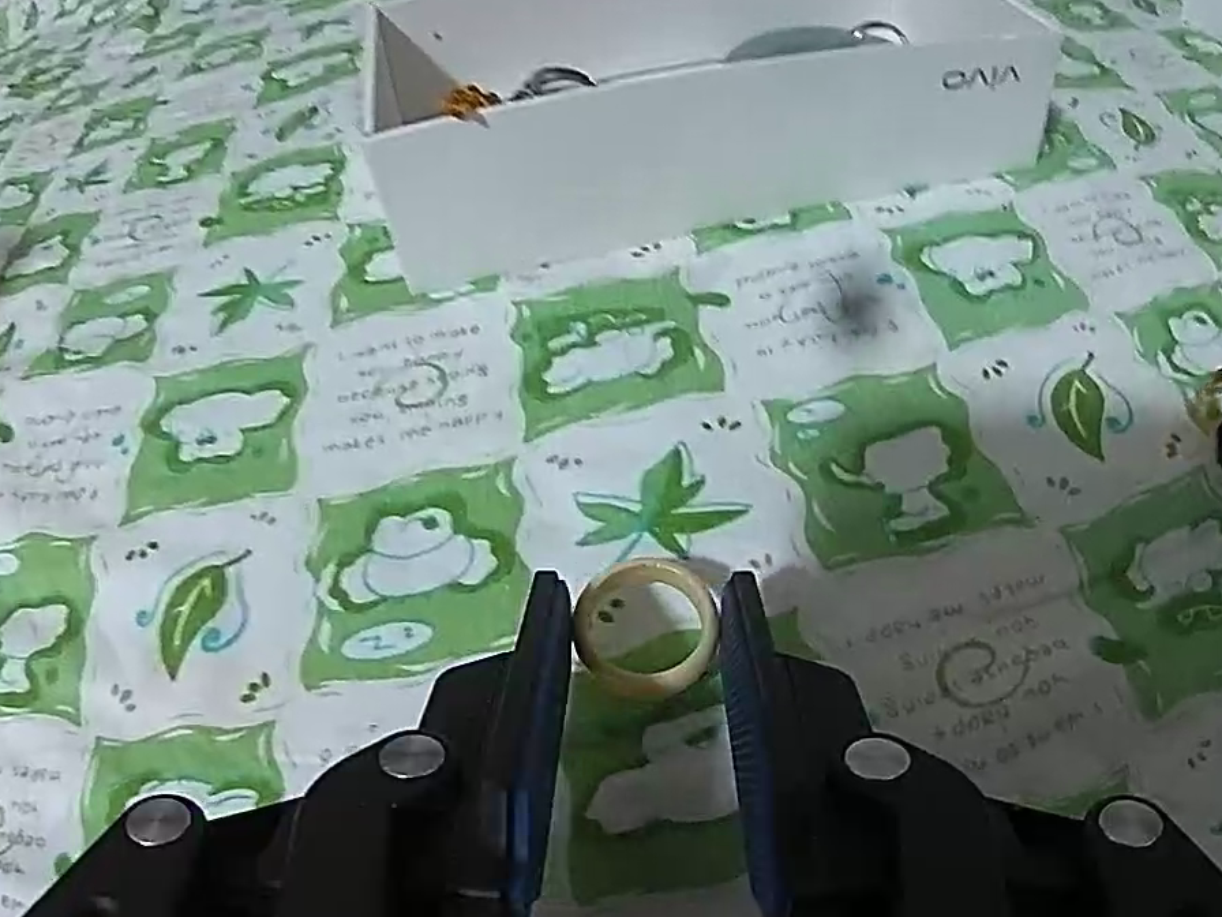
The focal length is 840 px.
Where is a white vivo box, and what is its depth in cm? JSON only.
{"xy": [683, 139], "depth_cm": 19.4}
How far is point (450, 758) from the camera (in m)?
0.077
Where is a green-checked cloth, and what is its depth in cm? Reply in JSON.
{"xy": [168, 497], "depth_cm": 16.3}
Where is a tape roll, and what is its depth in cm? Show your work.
Position in the image: (653, 571)
Edges: (646, 558), (646, 702)
Size in the image = 702 - 558 = 144 px
Actual size: about 2.3 cm
Depth = focal length * actual size / size in the image = 840 * 2.3 / 144 = 13.4 cm
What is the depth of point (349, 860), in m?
0.061
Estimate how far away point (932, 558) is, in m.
0.144
